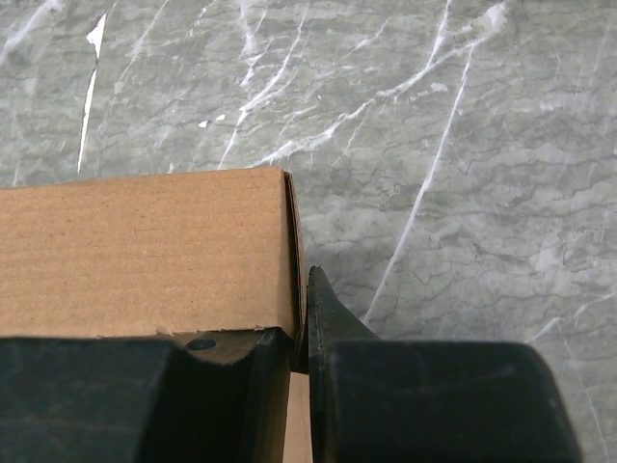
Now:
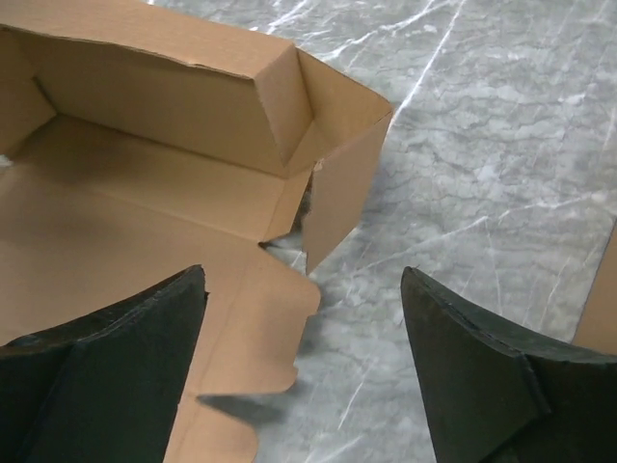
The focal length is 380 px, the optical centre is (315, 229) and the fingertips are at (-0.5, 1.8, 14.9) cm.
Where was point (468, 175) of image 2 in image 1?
[522, 266]
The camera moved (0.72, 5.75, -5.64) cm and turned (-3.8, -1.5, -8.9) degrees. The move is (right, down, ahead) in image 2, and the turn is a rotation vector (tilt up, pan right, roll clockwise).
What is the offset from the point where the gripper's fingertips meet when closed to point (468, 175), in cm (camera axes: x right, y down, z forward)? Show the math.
Same point in image 1: (522, 266)
Lens distortion: small
With the camera's turn undone = (522, 266) rotated by (3.8, 1.5, 8.9) degrees = (527, 274)
Disparity in y = 274 - 175 = 99 px
Pixels from centre = 274 - 229 = 45 px
Depth = (focal length × move down - pixels from centre × move ahead) / disparity = (380 × 5.75 - 45 × (-5.64)) / 99 = (2185 - (-253.8)) / 99 = 2438.8 / 99 = 24.6 cm
Right of the camera = (x - centre x) × depth / focal length = (468 - 315) × 24.6 / 380 = 9.9 cm
Down from the camera = (y - centre y) × depth / focal length = (175 - 229) × 24.6 / 380 = -3.5 cm
Offset = (right, down, depth) - fingertips = (9.9, -3.5, 24.6) - (-0.5, 1.8, 14.9) = (10.4, -5.3, 9.7) cm
Between the fingers? no
